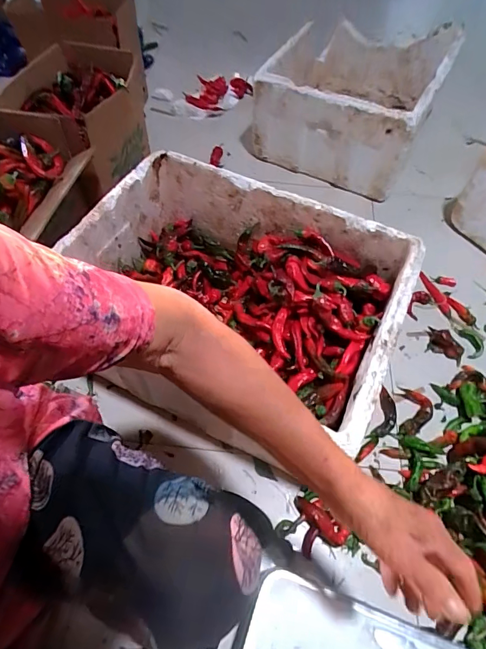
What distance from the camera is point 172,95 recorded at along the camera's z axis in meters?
1.355

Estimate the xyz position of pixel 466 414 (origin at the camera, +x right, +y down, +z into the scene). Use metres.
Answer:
(0.441, 0.178, 0.791)

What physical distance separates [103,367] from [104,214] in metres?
0.526

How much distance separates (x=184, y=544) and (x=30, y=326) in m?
0.182

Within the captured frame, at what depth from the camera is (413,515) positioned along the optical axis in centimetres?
34.9

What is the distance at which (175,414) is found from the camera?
781 mm

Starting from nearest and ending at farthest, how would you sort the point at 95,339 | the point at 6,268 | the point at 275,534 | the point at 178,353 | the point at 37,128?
the point at 6,268
the point at 95,339
the point at 178,353
the point at 275,534
the point at 37,128

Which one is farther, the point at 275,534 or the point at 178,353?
the point at 275,534

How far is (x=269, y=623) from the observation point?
547mm

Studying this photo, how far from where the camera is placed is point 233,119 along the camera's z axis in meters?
1.181

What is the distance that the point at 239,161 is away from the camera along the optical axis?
1.218m

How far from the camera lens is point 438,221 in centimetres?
110.1

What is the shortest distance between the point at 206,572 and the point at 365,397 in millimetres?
352

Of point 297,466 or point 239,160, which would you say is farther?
point 239,160

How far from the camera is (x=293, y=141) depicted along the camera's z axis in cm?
108.7

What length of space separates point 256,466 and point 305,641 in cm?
26.3

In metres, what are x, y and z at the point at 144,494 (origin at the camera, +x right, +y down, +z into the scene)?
(-0.079, 0.137, 0.322)

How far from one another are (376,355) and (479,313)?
503 millimetres

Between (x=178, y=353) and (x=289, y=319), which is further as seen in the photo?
(x=289, y=319)

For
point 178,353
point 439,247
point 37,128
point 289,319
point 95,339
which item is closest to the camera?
point 95,339

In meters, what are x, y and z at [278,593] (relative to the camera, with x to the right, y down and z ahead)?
(0.050, 0.381, 0.568)

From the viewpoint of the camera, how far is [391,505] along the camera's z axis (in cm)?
34.8
